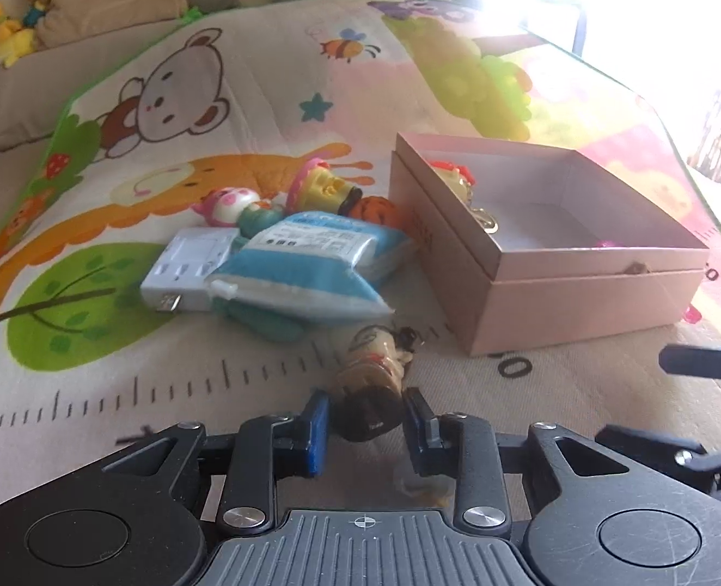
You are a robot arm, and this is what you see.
Give a pixel on the blue packet, and its distance along the optical axis in cm.
(303, 267), 19.5 cm
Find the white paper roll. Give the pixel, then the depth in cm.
not visible
Does the spot at (72, 422) fall at a range of less than 25 cm from the camera? Answer yes or no.
yes
The spot at (600, 252) is it farther from camera than the spot at (417, 108)? Answer yes or no.
no
Can you see the play mat? Answer yes or no.
yes
How far does the camera sit from the pink box at (569, 289)?
20.2 cm
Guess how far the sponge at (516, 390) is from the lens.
no sponge in view
